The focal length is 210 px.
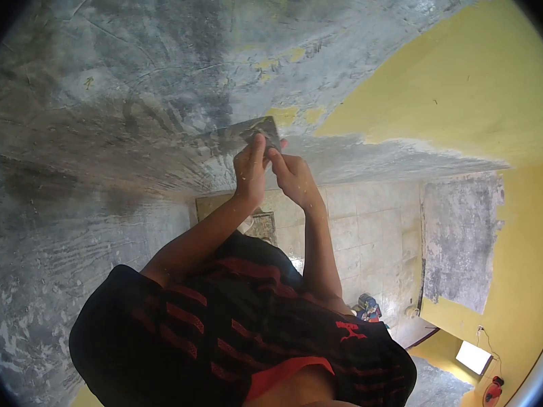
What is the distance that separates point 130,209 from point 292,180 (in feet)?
2.44

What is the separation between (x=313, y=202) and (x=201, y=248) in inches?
9.03

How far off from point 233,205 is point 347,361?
0.31 metres

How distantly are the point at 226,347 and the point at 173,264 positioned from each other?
0.25 m

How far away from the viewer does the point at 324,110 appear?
34.9 centimetres

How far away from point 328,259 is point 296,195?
0.15m

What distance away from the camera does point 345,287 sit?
8.003 ft

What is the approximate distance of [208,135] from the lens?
421 mm

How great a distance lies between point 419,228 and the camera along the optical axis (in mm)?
2554

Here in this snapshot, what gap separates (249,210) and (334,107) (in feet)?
0.82

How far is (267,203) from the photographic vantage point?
2182 millimetres

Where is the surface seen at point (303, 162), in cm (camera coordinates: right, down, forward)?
(6.3, -8.1, 40.5)

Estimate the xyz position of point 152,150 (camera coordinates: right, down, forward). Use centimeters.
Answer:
(-29.5, -13.5, 44.7)

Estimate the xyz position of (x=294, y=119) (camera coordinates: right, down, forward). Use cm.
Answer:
(4.4, -16.6, 38.8)

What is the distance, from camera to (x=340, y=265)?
7.840ft

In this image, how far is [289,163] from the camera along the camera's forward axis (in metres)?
0.40

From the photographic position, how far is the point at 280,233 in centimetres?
230.4

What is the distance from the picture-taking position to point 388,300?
245.6cm
